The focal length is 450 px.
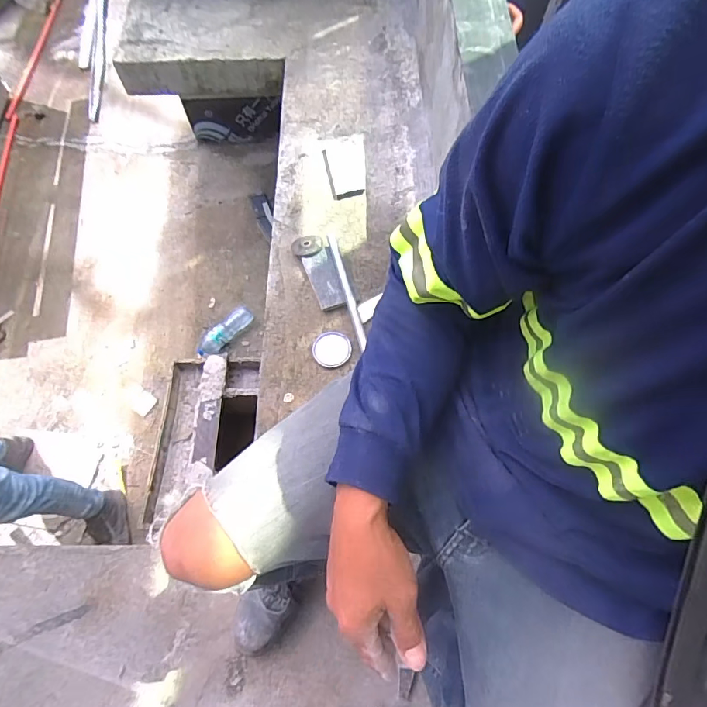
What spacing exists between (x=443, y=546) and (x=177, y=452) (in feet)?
3.75

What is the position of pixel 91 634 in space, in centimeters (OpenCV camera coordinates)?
(-49.1, 52.7, 85.6)

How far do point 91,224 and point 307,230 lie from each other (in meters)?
1.49

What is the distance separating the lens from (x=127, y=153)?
7.679 ft

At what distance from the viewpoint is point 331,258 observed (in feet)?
3.77

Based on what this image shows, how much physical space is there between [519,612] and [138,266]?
2146 mm

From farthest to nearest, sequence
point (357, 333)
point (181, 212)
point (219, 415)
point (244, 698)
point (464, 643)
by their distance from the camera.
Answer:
point (181, 212), point (219, 415), point (357, 333), point (244, 698), point (464, 643)

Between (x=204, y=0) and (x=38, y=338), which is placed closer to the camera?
(x=204, y=0)

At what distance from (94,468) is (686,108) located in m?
1.95

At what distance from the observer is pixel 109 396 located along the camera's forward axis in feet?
5.96

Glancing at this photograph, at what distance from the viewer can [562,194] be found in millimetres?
206

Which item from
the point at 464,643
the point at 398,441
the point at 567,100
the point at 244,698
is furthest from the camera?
the point at 244,698

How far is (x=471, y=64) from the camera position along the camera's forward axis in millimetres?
903

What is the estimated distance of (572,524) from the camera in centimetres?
38.0

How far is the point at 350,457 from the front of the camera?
390mm

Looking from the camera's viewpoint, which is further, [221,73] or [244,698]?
[221,73]

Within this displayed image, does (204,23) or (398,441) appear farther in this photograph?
(204,23)

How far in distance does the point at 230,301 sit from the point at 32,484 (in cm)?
96.9

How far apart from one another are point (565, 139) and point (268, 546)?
16.00 inches

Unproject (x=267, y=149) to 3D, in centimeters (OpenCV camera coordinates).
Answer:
(-43.8, -104.6, 227.4)

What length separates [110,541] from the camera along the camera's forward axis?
1528mm

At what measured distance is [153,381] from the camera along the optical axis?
71.71 inches

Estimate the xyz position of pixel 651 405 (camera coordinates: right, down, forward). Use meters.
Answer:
(0.168, 0.029, 0.250)
